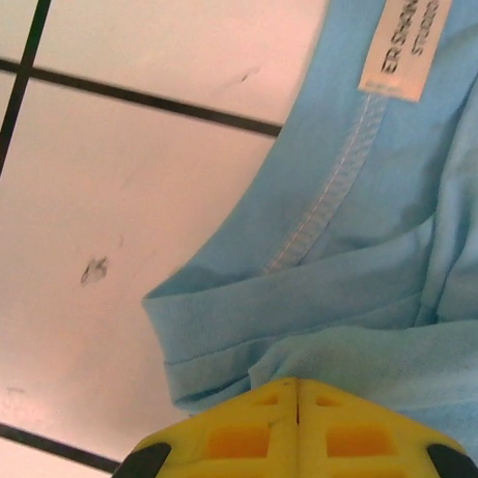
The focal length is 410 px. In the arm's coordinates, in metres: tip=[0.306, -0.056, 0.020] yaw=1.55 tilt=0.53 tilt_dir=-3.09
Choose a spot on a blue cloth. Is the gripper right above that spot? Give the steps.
Blue cloth: at (418, 256)
Going straight down, the gripper lands at: (296, 385)
Error right in the image ≈ 0.031 m
Error up in the image ≈ 0.034 m
Image right, in the arm's axes = (cos(yaw), sin(yaw)) = (cos(1.55), sin(1.55)) = (0.021, 1.000)
Image up, in the arm's axes = (-sin(yaw), cos(yaw)) = (-1.000, 0.021)
Move = error right · image right + error up · image up = 0.031 · (0.021, 1.000) + 0.034 · (-1.000, 0.021) = (-0.033, 0.032) m
New position = tip + move = (0.306, -0.056) + (-0.033, 0.032) = (0.273, -0.024) m
Length of the move = √((-0.033)² + 0.032²) = 0.046 m
Lined up (within 0.02 m)? 0.046 ≥ 0.02, so no
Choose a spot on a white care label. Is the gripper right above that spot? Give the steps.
White care label: at (411, 25)
Going straight down, the gripper lands at: (296, 385)
Error right in the image ≈ 0.031 m
Error up in the image ≈ 0.096 m
Image right, in the arm's axes = (cos(yaw), sin(yaw)) = (cos(1.55), sin(1.55)) = (0.021, 1.000)
Image up, in the arm's axes = (-sin(yaw), cos(yaw)) = (-1.000, 0.021)
Move = error right · image right + error up · image up = 0.031 · (0.021, 1.000) + 0.096 · (-1.000, 0.021) = (-0.095, 0.033) m
New position = tip + move = (0.306, -0.056) + (-0.095, 0.033) = (0.211, -0.023) m
Length of the move = √((-0.095)² + 0.033²) = 0.101 m
Lined up (within 0.02 m)? 0.101 ≥ 0.02, so no
